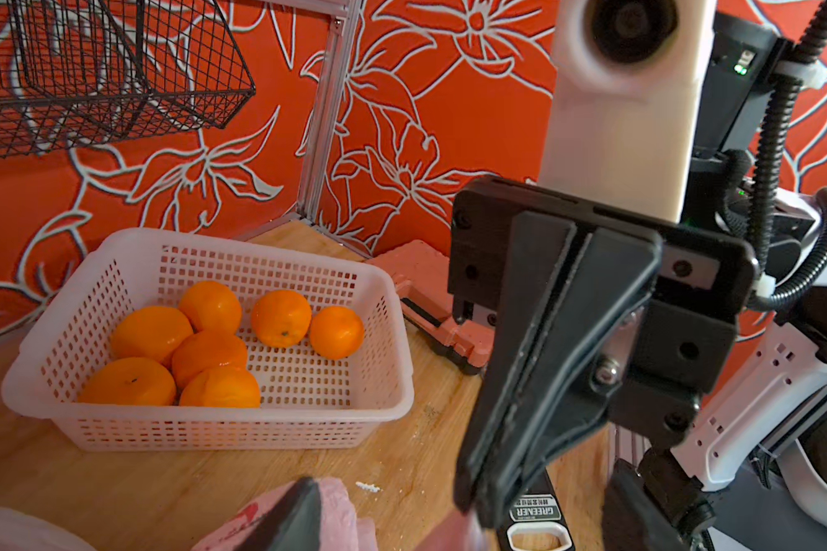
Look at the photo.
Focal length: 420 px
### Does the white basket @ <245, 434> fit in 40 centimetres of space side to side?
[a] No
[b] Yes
b

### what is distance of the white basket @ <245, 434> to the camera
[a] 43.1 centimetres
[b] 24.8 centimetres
a

